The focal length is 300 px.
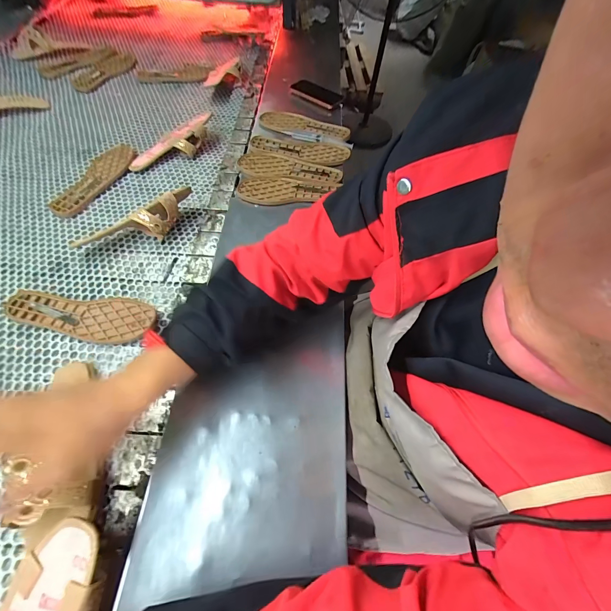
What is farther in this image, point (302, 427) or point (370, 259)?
point (302, 427)

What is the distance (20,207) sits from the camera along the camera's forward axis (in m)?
0.625

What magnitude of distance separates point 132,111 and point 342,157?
2.071 ft

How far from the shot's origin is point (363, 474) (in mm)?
409

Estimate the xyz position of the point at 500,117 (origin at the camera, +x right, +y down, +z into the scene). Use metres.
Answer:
(0.139, -0.134, 0.211)

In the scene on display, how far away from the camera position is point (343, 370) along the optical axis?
1.515 feet

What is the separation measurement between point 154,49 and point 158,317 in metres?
1.202

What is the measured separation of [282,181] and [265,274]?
369 mm

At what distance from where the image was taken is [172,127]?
81.0cm

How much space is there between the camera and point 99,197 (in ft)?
2.157

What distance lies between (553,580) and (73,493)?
0.453m

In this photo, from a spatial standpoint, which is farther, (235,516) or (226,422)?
(226,422)

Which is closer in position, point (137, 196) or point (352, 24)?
point (137, 196)

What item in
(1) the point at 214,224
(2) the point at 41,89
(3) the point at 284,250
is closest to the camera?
(3) the point at 284,250

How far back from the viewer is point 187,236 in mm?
606

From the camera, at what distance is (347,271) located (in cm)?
34.8

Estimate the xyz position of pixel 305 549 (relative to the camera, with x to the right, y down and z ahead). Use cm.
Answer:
(0.0, 28.8, 35.0)

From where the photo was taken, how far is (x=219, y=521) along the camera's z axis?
35.0 centimetres

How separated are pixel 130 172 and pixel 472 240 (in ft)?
2.515

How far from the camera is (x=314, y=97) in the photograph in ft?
2.745

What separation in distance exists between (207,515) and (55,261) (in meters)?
0.528

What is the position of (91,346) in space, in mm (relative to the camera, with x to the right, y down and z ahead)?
(-345, 66, 480)

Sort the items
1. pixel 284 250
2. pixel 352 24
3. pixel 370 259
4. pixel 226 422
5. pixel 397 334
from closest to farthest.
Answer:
pixel 397 334 < pixel 370 259 < pixel 284 250 < pixel 226 422 < pixel 352 24
